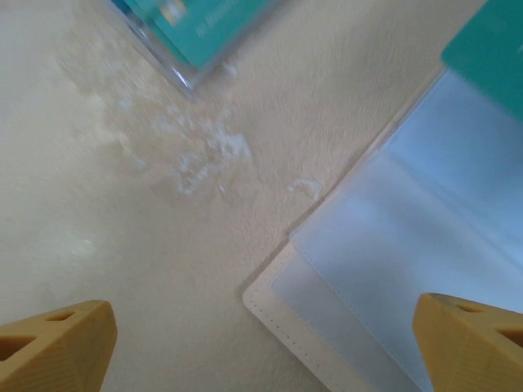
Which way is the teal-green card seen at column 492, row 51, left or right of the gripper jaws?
Right, that's it.
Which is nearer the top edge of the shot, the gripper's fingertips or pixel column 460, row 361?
The gripper's fingertips are closer to the top edge than pixel column 460, row 361.
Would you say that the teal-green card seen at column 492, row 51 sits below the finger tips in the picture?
No.
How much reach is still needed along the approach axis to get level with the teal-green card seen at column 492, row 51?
0.5 inches along the approach axis.
